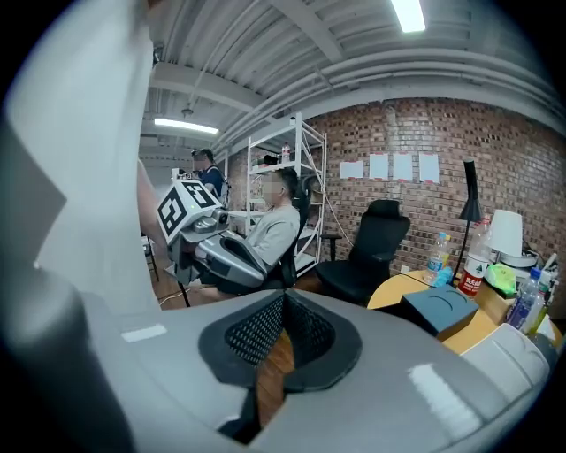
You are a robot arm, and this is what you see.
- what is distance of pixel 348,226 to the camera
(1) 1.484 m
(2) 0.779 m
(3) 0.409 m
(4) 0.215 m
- (1)
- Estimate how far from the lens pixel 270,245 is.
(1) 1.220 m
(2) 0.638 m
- (2)
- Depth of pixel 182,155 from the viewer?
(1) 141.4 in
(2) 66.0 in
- (1)
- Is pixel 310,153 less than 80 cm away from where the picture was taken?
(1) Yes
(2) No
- (2)
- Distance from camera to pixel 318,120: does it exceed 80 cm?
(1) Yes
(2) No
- (1)
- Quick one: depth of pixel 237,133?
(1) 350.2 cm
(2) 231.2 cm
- (2)
